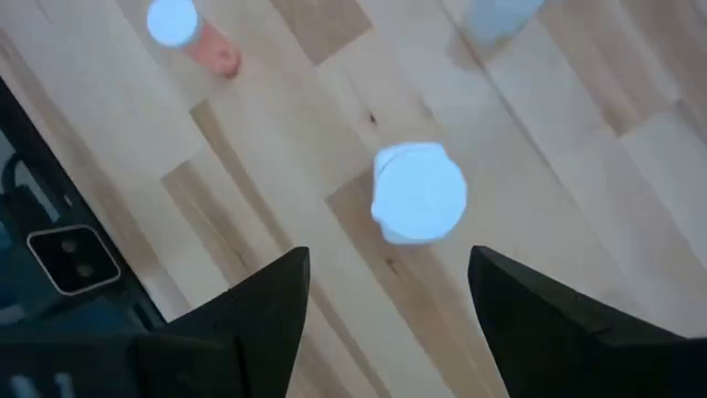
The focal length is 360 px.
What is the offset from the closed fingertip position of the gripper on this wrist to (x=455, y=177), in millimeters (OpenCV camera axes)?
(33, -29, 49)

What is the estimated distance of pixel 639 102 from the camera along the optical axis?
23.0 centimetres

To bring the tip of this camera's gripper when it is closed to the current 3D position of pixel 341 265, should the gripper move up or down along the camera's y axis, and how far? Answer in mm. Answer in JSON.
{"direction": "down", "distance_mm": 26}

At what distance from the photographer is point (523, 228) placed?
0.239 m

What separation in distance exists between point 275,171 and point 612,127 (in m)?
0.225

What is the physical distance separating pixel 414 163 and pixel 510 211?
0.373ft

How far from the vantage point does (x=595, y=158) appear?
9.20 inches

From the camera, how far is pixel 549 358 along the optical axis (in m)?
0.068

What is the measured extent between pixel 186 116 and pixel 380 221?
0.170m

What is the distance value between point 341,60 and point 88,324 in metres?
0.244

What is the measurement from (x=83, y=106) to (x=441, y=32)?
25.4 cm

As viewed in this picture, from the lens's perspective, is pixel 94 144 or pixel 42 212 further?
pixel 94 144

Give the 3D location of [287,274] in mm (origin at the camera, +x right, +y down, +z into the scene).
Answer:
(-16, 17, 83)

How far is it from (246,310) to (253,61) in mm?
217

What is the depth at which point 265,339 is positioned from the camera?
69 mm

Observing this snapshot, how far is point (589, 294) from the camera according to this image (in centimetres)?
23.9

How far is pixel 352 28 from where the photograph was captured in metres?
0.238

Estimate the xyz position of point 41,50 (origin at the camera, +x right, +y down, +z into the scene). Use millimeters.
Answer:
(-224, -107, 251)

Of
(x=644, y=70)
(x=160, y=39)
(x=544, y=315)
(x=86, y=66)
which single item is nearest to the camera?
(x=544, y=315)

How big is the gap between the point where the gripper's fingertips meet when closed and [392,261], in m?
0.138

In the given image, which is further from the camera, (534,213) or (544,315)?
(534,213)

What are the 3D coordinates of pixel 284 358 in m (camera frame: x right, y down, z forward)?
(-0.017, 0.035, 0.081)

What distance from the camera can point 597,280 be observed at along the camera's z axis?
9.37 inches

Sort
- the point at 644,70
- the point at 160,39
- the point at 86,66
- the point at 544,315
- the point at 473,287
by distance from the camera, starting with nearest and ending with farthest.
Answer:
the point at 544,315, the point at 473,287, the point at 160,39, the point at 644,70, the point at 86,66

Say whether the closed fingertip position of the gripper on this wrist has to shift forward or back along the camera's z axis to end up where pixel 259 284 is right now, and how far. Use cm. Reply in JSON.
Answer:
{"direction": "back", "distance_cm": 3.1}

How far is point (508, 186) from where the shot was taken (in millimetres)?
238

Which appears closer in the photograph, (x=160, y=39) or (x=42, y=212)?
(x=160, y=39)
